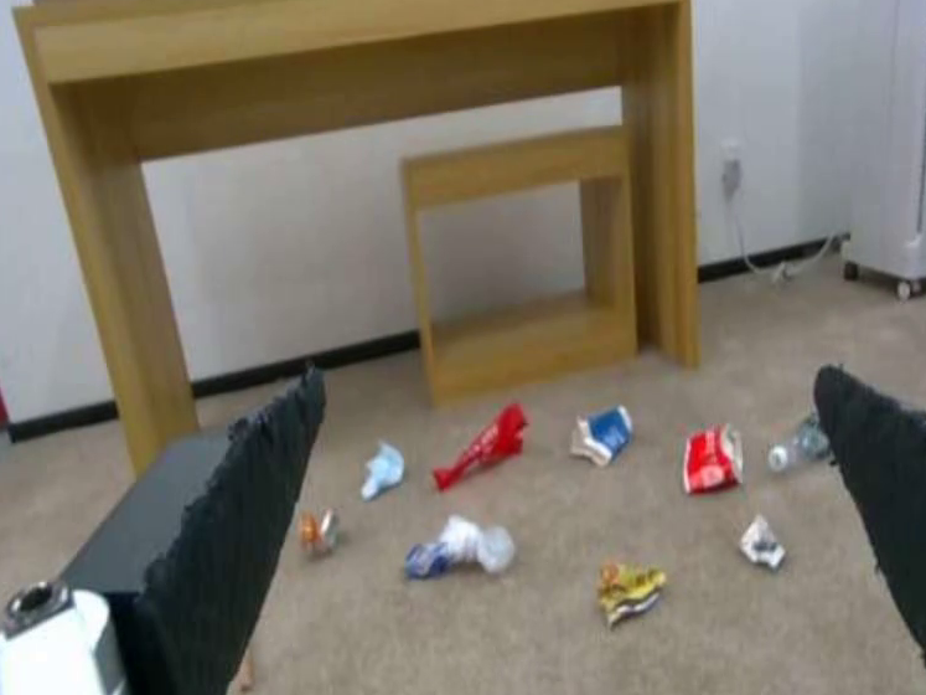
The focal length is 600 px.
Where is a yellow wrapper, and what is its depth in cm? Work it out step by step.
Position in the image: (630, 588)
Edges: (598, 600), (663, 571)
Size in the image = sqrt((663 - 598)**2 + (600 - 571)**2) = 71 px
Actual size ~ 10.7 cm
Distance from the camera = focal length * actual size / size in the image = 600 * 10.7 / 71 = 90.4 cm
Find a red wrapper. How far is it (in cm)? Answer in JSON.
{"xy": [481, 444], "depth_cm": 123.3}
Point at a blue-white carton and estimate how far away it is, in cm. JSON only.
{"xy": [600, 432], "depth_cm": 122.9}
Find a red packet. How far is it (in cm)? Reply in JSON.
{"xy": [710, 459], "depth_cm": 108.6}
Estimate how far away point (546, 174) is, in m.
1.523
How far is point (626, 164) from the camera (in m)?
1.555
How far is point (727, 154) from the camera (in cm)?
213.3
